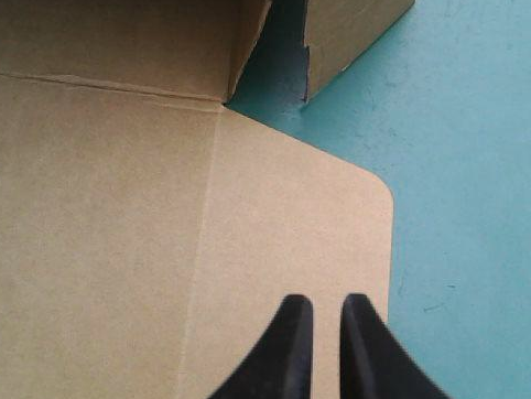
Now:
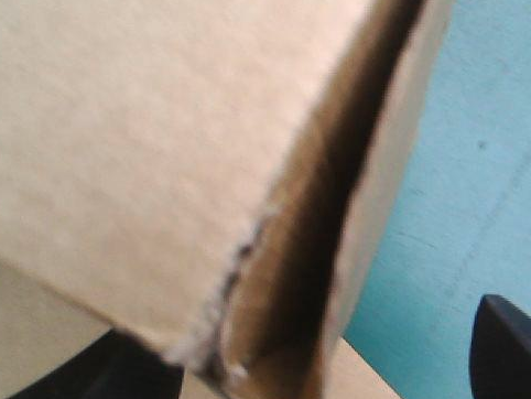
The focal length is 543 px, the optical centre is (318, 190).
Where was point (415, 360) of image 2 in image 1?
[313, 116]
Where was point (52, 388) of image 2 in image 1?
on the gripper
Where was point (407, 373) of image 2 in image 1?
[309, 127]
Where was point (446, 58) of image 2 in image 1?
out of view
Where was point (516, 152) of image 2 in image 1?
out of view
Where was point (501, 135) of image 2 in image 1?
out of view
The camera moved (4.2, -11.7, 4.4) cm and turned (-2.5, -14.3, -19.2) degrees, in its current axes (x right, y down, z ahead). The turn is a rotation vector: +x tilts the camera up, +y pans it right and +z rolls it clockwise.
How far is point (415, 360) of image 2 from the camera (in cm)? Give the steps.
Match in image 1: (313, 116)
Lens distortion: small
Without the rotation = (313, 116) rotated by (2.5, 14.3, 19.2) degrees = (479, 115)
Shift in y = 115 − 360 = -245 px
Pixels from centre = 115 − 190 = -75 px
Depth = (focal length × move down − pixels from centre × move ahead) / shift = (543 × (-11.7) − (-75) × 4.4) / (-245) = (-6353.1 − (-330)) / (-245) = -6023.1 / (-245) = 24.6 cm
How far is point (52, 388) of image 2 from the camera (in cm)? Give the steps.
Match in image 1: it moves with the camera, so can't triangulate
Estimated depth ≈ 8.1 cm
